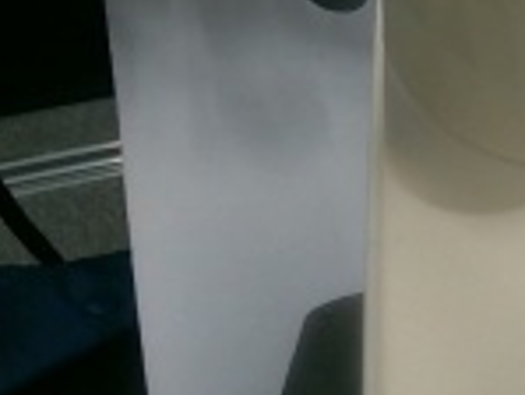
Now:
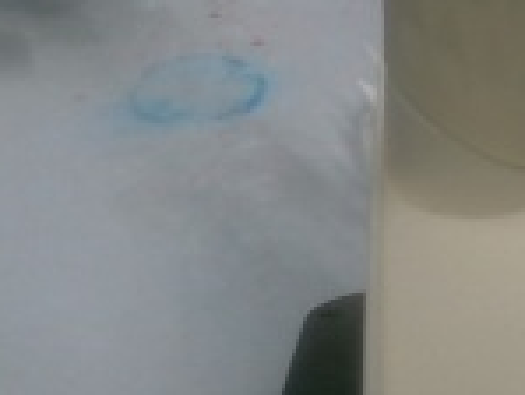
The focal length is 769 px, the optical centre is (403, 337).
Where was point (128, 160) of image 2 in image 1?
hidden
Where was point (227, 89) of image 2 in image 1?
out of view
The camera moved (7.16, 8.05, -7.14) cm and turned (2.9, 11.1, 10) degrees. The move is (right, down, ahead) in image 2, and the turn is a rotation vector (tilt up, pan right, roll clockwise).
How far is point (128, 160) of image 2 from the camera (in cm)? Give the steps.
Same point in image 1: hidden, so can't triangulate
Depth ≈ 24.9 cm
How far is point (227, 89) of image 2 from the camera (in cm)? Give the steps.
Same point in image 1: out of view, so can't triangulate
Depth ≈ 27.5 cm
